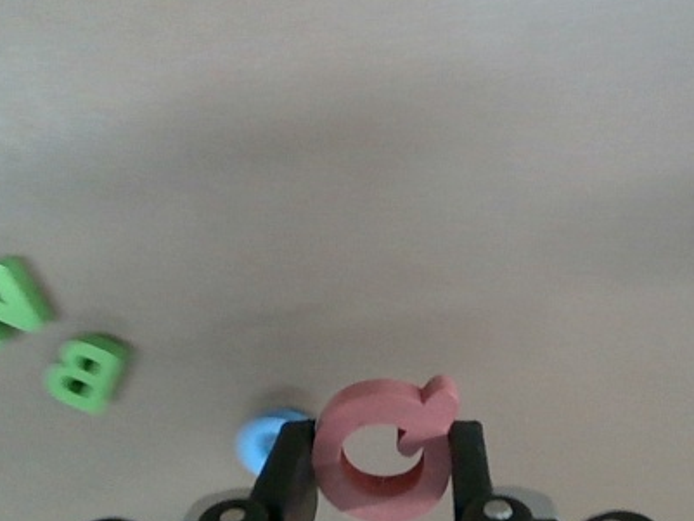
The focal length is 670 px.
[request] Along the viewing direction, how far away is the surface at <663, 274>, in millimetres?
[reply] Looks like 261 millimetres.
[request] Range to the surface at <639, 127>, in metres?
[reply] Approximately 0.242 metres.
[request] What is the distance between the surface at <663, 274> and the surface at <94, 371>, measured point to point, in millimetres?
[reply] It's about 238 millimetres.
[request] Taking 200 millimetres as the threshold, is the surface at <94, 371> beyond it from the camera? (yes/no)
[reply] yes
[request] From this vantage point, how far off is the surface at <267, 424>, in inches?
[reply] The surface at <267, 424> sits about 11.5 inches away.
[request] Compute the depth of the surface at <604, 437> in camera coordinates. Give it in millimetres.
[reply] I'd say 289 millimetres.
